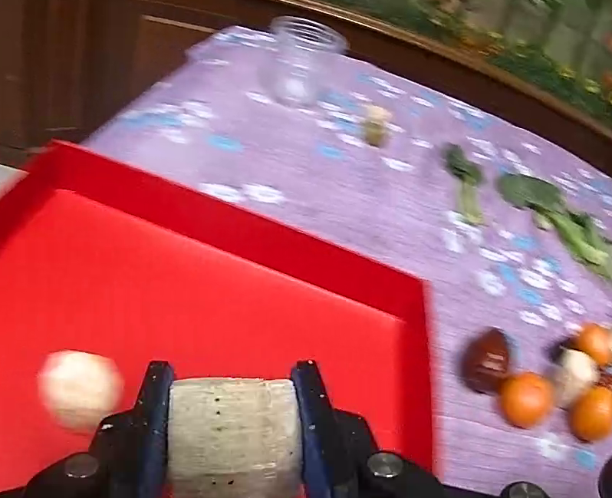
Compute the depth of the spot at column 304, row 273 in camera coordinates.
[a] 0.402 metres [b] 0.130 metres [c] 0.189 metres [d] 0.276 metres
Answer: [d] 0.276 metres
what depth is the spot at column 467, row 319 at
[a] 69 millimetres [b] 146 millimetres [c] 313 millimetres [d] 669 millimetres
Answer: [c] 313 millimetres
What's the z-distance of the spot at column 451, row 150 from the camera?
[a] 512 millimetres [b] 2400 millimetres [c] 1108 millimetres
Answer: [a] 512 millimetres
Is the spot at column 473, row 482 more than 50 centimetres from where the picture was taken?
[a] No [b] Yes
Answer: [a] No
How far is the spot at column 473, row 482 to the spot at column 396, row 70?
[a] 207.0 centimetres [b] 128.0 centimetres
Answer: [b] 128.0 centimetres
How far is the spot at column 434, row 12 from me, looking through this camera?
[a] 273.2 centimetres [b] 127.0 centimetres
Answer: [b] 127.0 centimetres
